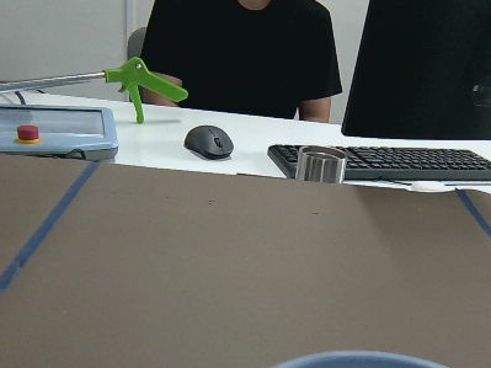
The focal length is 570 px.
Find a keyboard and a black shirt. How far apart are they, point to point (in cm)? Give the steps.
Keyboard: pixel (367, 163), depth: about 100.7 cm
Black shirt: pixel (240, 60), depth: about 139.8 cm
Offset across the image: about 41.4 cm
Depth offset = 139.8 - 100.7 = 39.1 cm
Straight-line distance = sqrt(offset across the image^2 + depth offset^2) = sqrt(41.4^2 + 39.1^2) = 56.9 cm
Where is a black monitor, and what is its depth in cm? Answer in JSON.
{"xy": [465, 25], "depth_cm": 67.8}
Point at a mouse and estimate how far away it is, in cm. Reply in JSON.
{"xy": [208, 140], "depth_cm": 98.1}
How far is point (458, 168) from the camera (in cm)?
105.2
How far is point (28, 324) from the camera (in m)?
0.336
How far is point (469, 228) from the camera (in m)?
0.569
